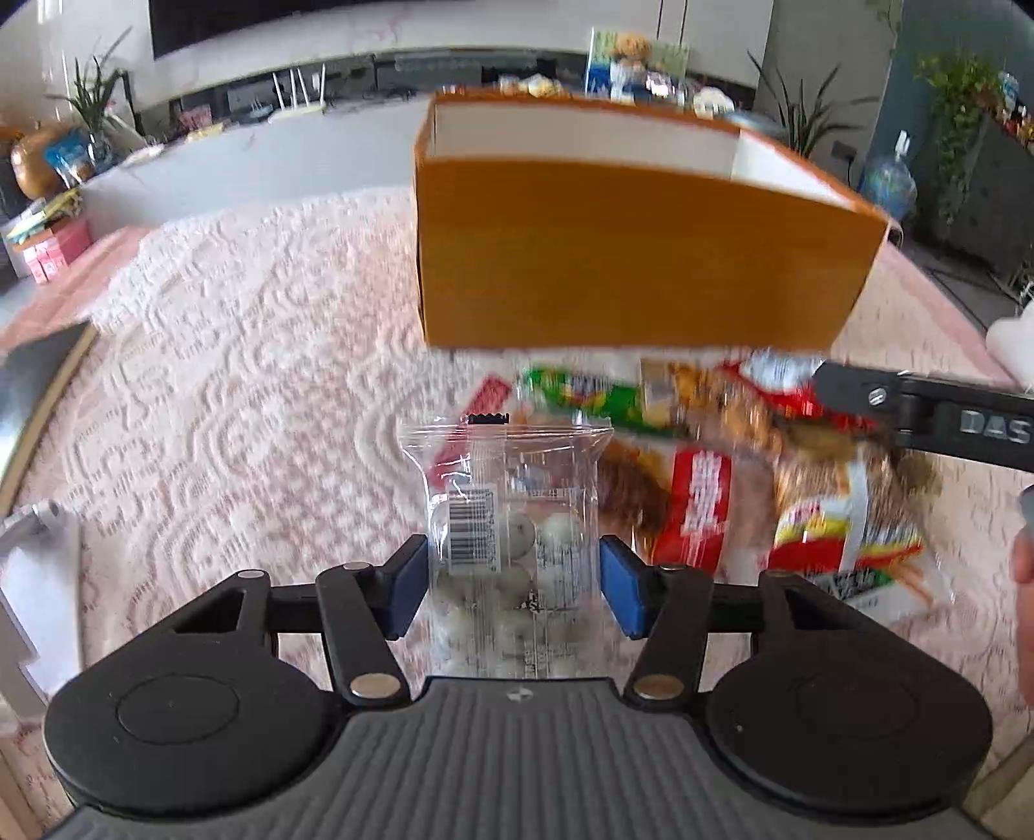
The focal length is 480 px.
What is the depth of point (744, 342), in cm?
29.2
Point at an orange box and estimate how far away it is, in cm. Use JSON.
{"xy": [572, 223], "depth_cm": 21.9}
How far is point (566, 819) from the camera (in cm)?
4.1
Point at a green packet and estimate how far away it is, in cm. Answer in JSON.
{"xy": [594, 395], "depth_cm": 23.0}
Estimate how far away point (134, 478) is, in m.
0.198
